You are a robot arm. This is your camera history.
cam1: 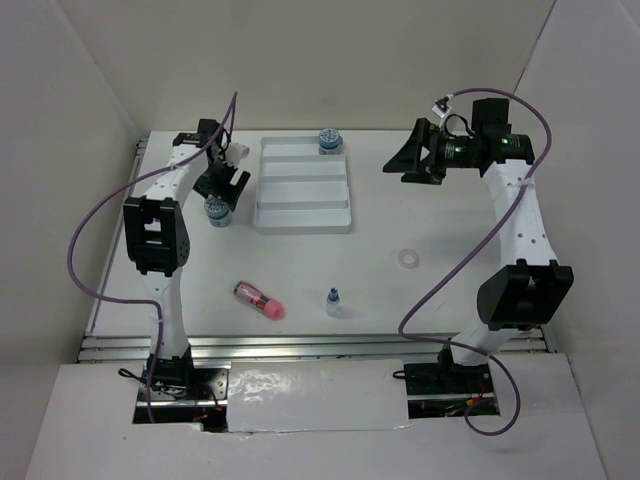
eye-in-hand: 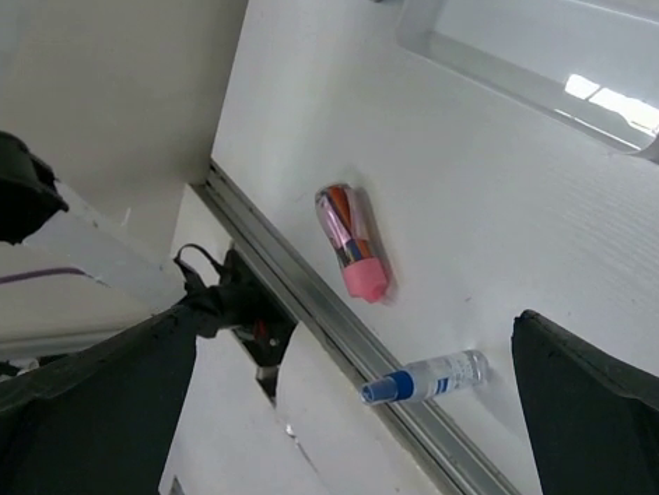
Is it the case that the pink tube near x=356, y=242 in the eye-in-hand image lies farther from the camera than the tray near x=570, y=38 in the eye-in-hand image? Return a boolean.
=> true
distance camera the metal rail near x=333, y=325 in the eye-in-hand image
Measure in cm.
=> 66.2
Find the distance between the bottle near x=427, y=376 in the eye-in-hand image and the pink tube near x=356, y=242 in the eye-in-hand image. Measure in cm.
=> 18.3
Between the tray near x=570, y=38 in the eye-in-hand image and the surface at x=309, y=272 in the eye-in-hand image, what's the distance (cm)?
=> 40.8
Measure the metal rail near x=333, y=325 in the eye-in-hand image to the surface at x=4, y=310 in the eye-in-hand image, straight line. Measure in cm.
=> 58.8
